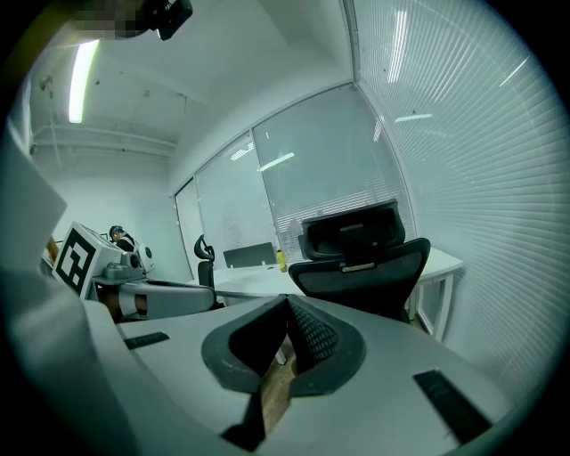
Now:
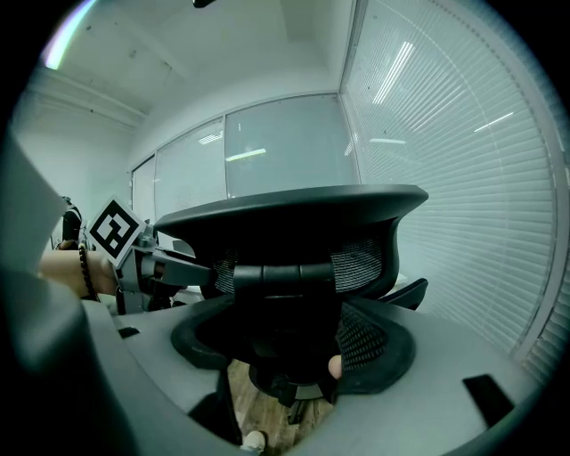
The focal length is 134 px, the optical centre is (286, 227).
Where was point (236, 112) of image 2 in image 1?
[261, 123]
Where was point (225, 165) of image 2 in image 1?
[262, 174]
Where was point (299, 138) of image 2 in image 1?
[327, 134]
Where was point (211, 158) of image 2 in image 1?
[246, 171]
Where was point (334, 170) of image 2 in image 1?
[369, 158]
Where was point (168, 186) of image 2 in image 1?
[212, 203]
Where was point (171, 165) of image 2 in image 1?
[210, 184]
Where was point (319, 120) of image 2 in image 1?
[341, 112]
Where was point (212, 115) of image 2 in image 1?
[239, 131]
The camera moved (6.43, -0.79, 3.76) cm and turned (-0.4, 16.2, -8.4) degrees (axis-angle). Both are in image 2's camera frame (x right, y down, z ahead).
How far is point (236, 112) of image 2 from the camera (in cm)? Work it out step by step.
In image 1: (261, 123)
Lens distortion: too large to triangulate
Depth by eye ≈ 118.8 cm
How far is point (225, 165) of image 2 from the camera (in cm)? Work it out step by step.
In image 1: (262, 174)
Lens distortion: too large to triangulate
Depth by eye ≈ 123.6 cm
